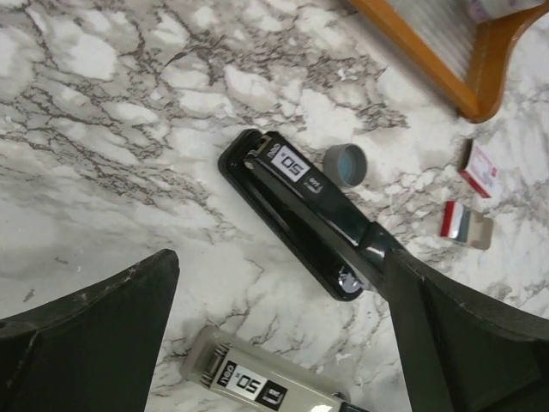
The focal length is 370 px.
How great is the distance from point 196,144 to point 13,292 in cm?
11.4

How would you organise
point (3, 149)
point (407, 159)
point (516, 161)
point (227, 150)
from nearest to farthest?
point (3, 149)
point (227, 150)
point (407, 159)
point (516, 161)

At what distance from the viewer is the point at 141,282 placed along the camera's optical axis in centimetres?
11.2

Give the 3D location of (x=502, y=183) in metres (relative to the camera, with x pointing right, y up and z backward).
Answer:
(0.287, 0.029, -0.446)

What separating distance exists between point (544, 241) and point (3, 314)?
0.65 m

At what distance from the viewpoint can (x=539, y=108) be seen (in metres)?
0.50

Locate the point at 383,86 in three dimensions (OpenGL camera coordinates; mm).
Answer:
(92, 102, -310)

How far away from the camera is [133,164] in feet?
0.66

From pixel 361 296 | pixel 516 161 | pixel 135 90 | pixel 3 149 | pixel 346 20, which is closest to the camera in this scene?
pixel 3 149

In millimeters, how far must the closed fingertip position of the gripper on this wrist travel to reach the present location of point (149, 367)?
60

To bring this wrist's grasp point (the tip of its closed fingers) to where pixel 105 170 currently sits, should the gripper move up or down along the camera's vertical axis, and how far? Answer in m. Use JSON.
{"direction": "up", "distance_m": 0.038}

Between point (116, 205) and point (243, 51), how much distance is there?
12.0 cm

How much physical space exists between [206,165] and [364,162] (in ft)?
0.40

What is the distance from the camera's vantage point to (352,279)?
28.2 centimetres

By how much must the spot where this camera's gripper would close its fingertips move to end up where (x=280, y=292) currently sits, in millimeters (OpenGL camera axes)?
(1, -39, -109)

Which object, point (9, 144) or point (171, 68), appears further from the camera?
point (171, 68)

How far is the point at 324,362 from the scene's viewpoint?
0.935ft

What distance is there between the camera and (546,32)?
510 mm

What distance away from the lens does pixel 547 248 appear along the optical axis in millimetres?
546

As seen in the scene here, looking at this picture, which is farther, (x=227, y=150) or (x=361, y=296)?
(x=361, y=296)

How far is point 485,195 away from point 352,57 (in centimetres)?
24.2

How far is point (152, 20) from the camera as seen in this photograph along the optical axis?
203 millimetres

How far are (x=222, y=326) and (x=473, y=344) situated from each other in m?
0.18

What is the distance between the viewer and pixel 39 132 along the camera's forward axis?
0.581 ft

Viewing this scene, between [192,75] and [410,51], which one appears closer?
[192,75]

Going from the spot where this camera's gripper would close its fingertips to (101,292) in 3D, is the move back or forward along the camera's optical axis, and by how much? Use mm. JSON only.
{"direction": "back", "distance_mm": 50}

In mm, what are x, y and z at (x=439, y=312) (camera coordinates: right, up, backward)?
(41, -27, -90)
